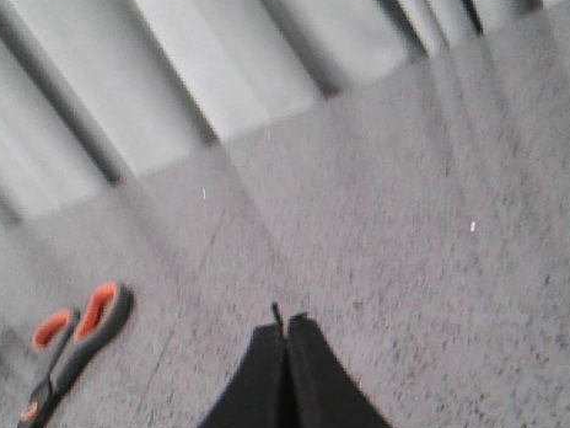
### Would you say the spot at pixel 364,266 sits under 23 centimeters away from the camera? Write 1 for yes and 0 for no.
0

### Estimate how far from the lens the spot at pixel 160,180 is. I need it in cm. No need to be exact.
65 centimeters

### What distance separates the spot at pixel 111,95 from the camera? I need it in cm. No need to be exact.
66 centimeters

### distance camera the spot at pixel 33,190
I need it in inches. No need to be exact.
30 inches

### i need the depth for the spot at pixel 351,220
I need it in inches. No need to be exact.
15 inches

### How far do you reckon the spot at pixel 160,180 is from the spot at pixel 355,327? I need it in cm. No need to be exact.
41 centimeters

